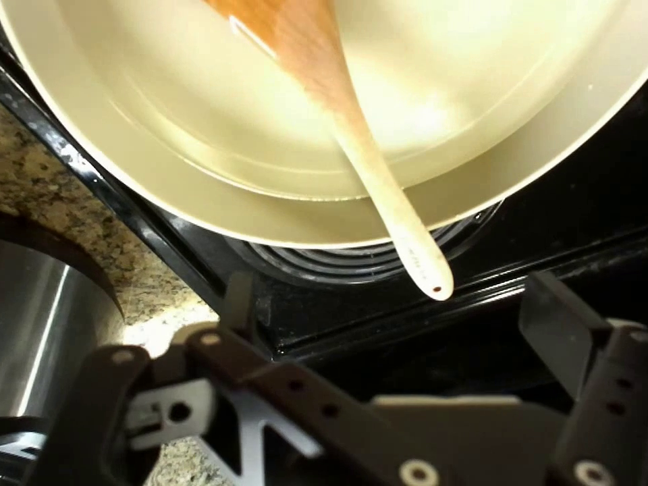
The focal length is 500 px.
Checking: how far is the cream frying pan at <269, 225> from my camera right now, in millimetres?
291

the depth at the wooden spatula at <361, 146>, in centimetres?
23.8

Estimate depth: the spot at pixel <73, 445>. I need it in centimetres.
8.2

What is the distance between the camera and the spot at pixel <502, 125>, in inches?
11.7

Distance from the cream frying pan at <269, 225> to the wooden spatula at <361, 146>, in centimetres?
8.2

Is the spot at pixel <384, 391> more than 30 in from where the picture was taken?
no

